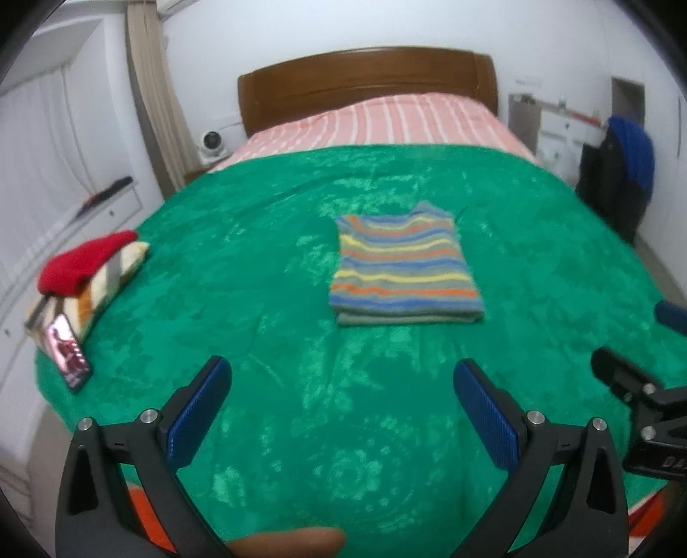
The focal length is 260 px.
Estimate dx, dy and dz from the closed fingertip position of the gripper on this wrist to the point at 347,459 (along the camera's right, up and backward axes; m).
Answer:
(0.005, -0.122, -0.071)

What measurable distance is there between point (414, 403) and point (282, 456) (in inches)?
5.38

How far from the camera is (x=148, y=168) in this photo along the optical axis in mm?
1692

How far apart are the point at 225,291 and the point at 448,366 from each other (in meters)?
0.337

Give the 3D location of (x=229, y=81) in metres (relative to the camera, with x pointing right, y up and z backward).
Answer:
(-0.898, 1.635, -1.516)

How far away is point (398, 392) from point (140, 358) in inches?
14.07

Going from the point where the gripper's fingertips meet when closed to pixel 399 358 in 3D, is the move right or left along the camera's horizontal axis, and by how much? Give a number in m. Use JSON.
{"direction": "right", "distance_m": 0.062}

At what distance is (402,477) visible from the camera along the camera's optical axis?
7.18 inches

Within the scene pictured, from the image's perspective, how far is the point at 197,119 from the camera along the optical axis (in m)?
1.749

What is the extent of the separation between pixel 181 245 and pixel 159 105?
2044 millimetres

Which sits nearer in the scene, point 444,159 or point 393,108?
point 444,159

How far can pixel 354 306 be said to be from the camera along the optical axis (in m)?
0.313

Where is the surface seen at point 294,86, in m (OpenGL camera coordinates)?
(-0.335, 1.404, -1.463)

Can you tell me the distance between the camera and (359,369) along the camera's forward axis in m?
0.272

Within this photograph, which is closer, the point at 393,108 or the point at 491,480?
the point at 491,480

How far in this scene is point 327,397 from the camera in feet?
0.821

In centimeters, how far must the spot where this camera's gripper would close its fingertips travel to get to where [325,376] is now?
15.2

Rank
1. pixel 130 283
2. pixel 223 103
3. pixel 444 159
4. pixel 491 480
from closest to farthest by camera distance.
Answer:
pixel 491 480 → pixel 130 283 → pixel 444 159 → pixel 223 103

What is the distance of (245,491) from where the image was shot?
178 millimetres

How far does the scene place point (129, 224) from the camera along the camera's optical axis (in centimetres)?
160.7

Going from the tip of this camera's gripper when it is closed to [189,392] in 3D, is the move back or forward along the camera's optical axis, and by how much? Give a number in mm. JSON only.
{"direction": "back", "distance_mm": 54}

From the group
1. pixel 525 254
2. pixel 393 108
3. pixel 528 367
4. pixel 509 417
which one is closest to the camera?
pixel 509 417

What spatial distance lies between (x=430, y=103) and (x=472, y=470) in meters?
1.678

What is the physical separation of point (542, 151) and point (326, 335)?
175.6 cm

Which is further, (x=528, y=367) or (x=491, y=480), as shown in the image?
(x=528, y=367)

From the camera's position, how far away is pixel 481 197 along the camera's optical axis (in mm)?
548

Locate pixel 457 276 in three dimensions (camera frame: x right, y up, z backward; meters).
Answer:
(0.159, 0.012, -0.342)
